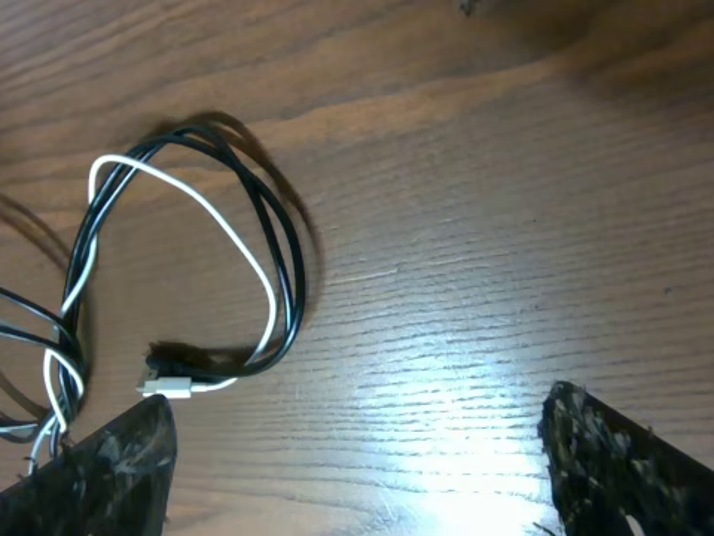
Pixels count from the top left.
Comparing the spot at <638, 93> with the spot at <411, 331>, the nearer to the camera is the spot at <638, 93>.
The segment joining the spot at <253, 29> and the spot at <689, 168> has a length of 0.184 metres.
The camera is separated from the spot at <145, 67> by 0.232 metres.
The spot at <659, 346> appears at a camera distance of 0.190 metres.
Comparing how far the spot at <689, 168> and the spot at <253, 29> are from the camera, the farther is the spot at <253, 29>.
From where the picture was taken, the spot at <182, 444> is about 0.278 metres away.
